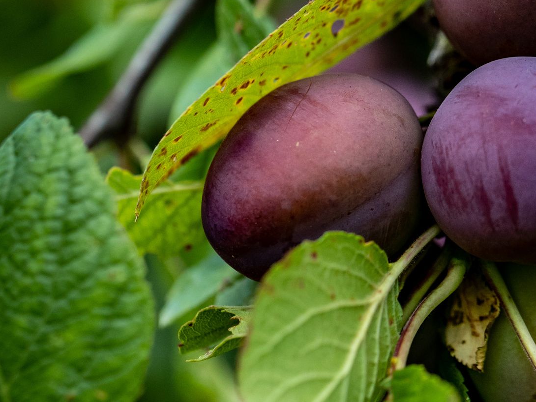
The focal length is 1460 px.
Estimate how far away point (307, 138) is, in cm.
24.5
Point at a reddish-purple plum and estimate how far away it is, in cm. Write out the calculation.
Pixel: (315, 171)
Opposite edges: (202, 222), (418, 124)
Size in pixels = √((418 − 202)² + (222 − 124)²) = 237 px
Real size ≈ 4.0 cm
Depth = focal length × real size ÷ size in pixels = 1460 × 4.0 ÷ 237 = 24.6 cm
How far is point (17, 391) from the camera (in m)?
0.234
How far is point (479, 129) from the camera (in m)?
0.235
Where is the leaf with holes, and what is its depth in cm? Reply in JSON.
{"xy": [300, 49], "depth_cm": 25.0}
